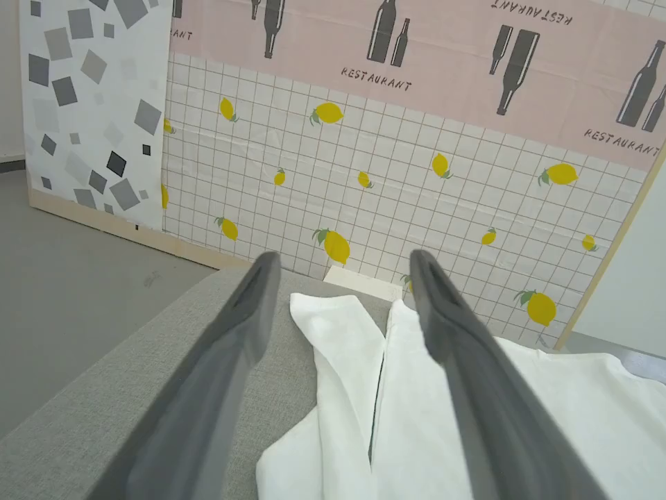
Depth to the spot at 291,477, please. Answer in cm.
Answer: 23.2 cm
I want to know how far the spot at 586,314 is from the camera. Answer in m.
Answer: 1.091 m
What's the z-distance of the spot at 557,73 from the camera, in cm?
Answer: 74.2 cm
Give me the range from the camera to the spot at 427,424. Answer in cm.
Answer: 29.0 cm
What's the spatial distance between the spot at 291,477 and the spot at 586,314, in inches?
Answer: 47.5 in
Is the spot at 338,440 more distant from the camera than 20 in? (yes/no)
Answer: No
